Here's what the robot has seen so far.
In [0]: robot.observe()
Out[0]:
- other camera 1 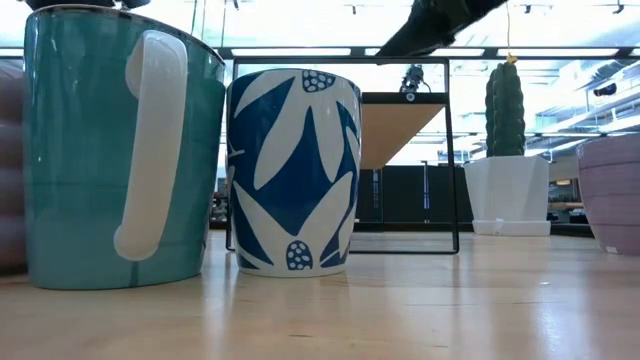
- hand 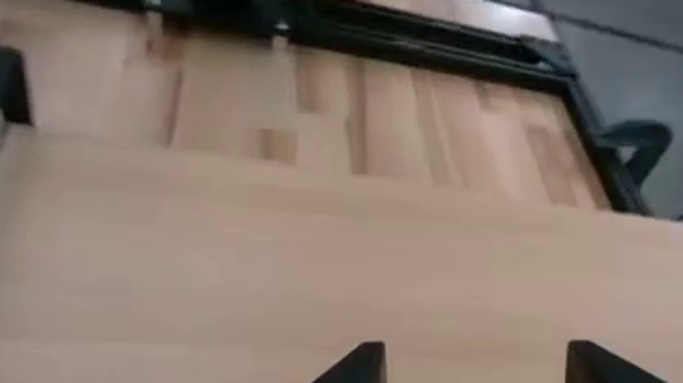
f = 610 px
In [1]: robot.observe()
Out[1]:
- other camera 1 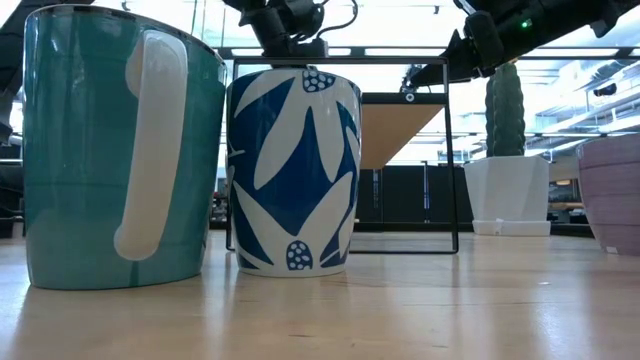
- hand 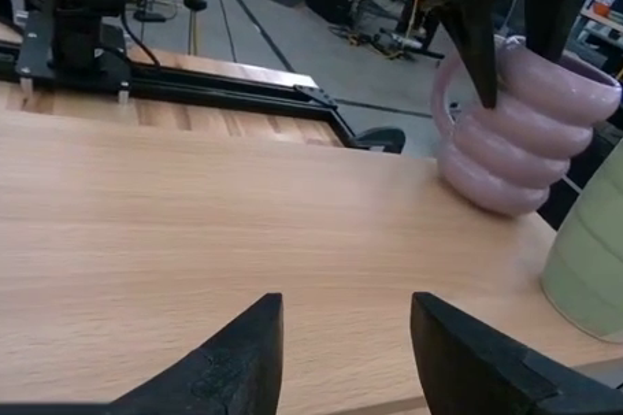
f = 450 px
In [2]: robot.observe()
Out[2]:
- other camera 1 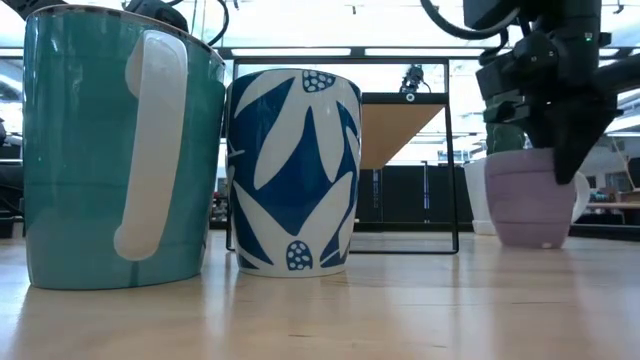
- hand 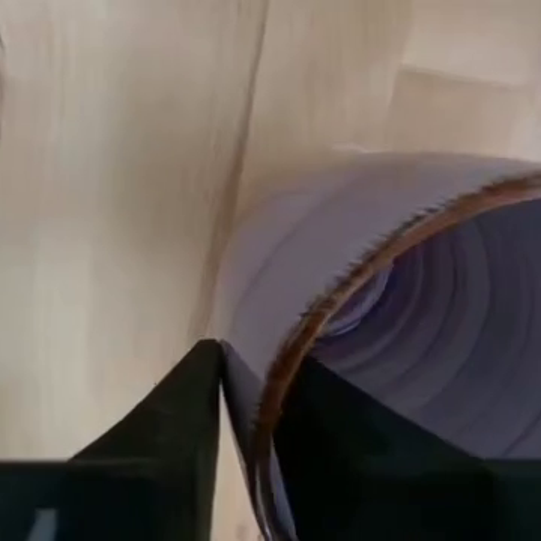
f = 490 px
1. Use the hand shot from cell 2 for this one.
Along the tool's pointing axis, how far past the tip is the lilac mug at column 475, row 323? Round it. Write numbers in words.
One inch.
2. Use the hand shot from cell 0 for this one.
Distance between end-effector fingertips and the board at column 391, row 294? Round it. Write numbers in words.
Five inches.
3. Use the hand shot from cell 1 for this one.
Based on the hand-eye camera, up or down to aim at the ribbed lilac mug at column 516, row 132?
Up.
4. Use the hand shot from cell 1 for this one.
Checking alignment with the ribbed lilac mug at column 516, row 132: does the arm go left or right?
Right.
